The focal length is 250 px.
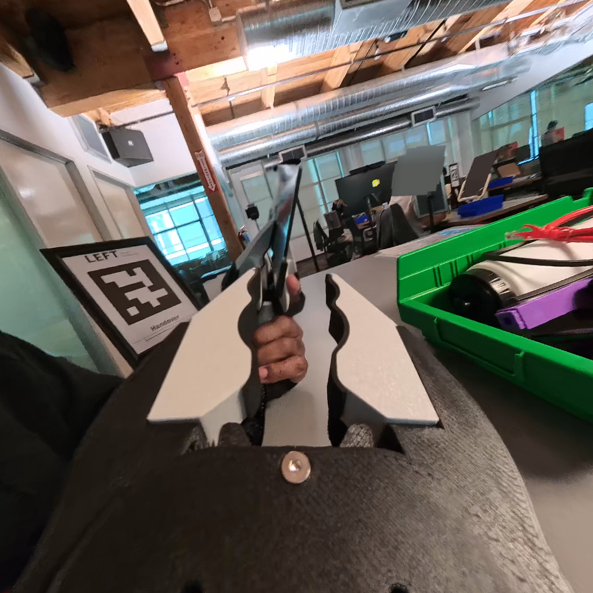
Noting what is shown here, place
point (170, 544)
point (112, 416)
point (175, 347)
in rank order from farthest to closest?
point (175, 347), point (112, 416), point (170, 544)

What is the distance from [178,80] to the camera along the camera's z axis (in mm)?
2624

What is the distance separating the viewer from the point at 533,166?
159.93 inches

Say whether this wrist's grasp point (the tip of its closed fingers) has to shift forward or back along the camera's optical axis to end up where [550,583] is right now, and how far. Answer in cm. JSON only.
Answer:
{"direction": "back", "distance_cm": 11.2}

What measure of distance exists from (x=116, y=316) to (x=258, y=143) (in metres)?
5.300

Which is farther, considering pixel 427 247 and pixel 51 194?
pixel 51 194

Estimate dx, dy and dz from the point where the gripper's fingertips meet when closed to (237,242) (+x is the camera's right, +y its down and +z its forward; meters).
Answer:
(-0.720, -0.640, 2.868)

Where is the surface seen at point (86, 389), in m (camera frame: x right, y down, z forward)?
(-0.299, 0.132, 0.354)

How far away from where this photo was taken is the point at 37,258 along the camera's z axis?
193.0 centimetres

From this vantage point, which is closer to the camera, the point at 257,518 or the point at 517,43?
the point at 257,518

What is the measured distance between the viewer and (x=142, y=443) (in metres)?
0.057

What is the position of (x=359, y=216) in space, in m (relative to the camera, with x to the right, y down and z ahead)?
(1.096, -1.403, 4.337)

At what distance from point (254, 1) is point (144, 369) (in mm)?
3873

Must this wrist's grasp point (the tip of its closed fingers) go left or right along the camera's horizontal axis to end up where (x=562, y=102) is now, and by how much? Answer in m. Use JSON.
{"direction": "right", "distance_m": 5.342}

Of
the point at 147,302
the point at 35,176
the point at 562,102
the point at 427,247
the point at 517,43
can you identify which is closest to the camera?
the point at 427,247

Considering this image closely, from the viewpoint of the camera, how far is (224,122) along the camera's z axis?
183.52 inches

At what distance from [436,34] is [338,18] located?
3305 millimetres

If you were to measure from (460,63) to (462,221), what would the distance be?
4.385 metres

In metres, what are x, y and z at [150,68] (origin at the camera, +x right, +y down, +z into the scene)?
(-1.491, -2.330, 2.541)

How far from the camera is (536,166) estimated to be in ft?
13.165

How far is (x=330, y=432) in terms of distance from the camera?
21.0 cm

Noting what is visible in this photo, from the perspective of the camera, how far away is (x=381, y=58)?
13.822ft

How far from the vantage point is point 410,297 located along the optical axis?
294 millimetres

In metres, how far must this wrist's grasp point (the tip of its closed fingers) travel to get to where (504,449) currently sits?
0.119

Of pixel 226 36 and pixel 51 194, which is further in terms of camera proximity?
pixel 226 36

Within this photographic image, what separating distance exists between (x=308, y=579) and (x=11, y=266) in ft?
8.739

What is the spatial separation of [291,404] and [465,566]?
9.22 inches
